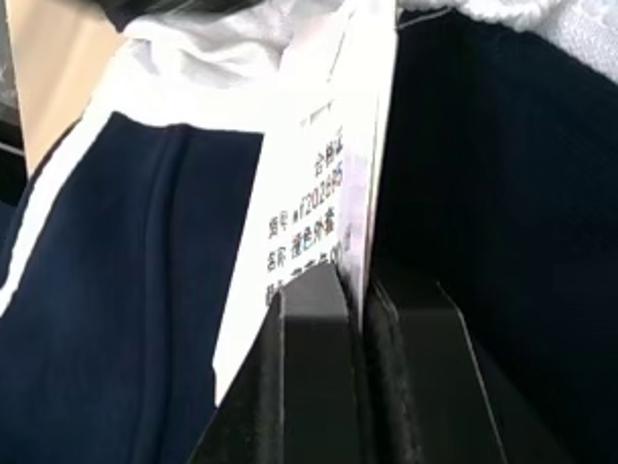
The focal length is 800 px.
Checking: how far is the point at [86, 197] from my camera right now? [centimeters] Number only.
16.9
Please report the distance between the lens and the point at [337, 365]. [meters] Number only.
0.069
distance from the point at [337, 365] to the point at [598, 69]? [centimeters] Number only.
5.0
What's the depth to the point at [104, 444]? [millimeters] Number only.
134
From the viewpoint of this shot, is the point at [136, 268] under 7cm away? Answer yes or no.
No.
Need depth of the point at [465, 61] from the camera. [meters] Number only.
0.108
